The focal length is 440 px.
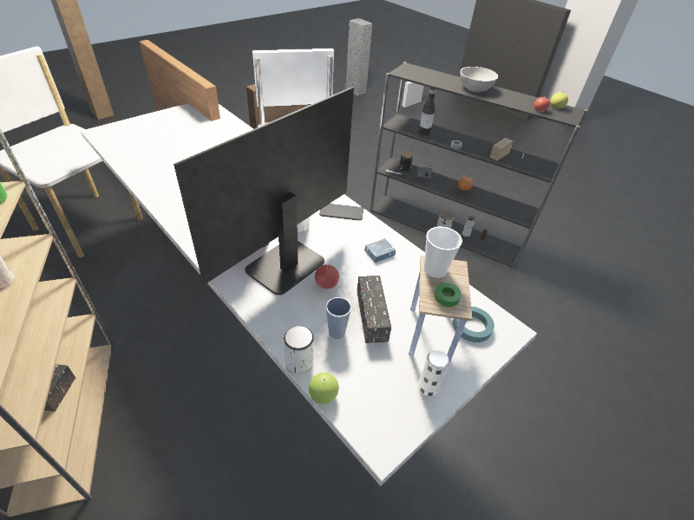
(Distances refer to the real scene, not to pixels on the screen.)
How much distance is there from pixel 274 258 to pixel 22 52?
1.696m

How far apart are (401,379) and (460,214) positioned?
179.0cm

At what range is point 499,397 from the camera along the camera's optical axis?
71.91 inches

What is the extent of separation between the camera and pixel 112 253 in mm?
2303

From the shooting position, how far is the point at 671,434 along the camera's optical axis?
1751mm

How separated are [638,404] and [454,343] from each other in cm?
125.2

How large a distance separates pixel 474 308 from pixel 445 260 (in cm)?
30.2

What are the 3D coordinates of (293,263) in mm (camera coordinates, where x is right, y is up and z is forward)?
(-169, -10, 1389)

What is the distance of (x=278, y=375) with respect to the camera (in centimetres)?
183.9

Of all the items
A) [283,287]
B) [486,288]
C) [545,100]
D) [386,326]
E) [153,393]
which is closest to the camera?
[386,326]

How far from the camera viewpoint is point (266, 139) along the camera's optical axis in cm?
106.9

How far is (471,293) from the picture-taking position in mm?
1379

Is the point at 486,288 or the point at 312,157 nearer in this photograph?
the point at 312,157

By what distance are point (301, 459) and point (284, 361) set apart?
634mm

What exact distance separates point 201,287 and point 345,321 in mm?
1230

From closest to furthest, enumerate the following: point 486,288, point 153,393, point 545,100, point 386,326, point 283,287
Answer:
point 386,326 < point 283,287 < point 153,393 < point 545,100 < point 486,288

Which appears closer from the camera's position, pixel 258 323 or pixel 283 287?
pixel 258 323

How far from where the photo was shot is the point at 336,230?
5.121 ft

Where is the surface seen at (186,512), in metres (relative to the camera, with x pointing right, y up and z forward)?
(-0.533, -0.838, 1.450)

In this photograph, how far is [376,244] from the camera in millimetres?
1480

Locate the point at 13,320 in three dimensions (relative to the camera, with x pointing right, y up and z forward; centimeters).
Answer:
(-91.4, -16.5, 119.8)

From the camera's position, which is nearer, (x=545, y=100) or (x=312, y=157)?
(x=312, y=157)

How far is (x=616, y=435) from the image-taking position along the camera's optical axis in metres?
1.735
